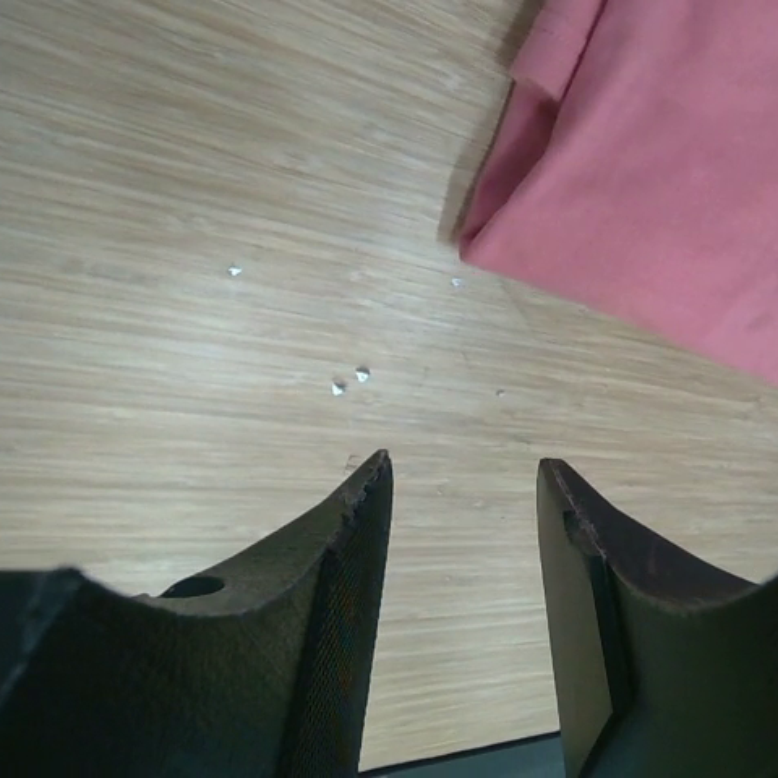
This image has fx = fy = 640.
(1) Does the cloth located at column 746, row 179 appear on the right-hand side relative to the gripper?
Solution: Yes
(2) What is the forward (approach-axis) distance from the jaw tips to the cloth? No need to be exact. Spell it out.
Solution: Six inches
